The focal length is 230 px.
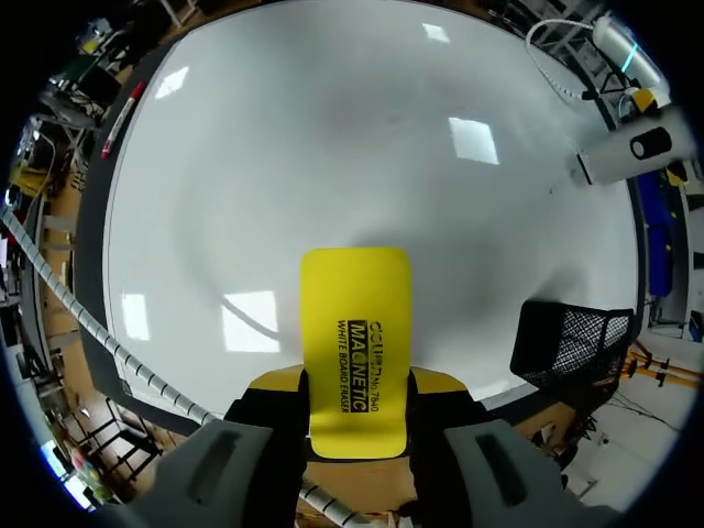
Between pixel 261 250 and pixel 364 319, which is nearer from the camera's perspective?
pixel 364 319

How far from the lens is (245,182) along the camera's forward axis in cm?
16.2

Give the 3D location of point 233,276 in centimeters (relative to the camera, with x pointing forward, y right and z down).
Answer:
(16.1, -9.6, 0.6)

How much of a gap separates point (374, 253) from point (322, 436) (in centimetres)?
8.7

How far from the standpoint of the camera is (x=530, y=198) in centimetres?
17.6

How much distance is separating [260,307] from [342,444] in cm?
11.4

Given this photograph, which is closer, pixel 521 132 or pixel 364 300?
pixel 364 300

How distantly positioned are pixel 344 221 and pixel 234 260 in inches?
3.53

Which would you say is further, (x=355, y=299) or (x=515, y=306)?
(x=515, y=306)

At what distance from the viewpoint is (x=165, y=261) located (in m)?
0.156

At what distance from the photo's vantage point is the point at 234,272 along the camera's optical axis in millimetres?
161

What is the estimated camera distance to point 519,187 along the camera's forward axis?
0.574 ft

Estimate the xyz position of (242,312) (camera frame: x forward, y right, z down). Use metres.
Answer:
(0.161, -0.089, 0.034)

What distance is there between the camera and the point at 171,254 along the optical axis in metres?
0.157

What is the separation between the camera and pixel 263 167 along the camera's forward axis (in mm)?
163

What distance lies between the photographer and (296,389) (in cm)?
7.6

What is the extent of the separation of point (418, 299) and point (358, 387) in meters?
0.096

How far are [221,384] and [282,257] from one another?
12.6 cm

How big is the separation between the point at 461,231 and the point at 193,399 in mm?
291

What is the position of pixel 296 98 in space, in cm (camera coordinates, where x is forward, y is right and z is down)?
(16.4, -5.6, -15.6)

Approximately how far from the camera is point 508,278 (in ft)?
0.568
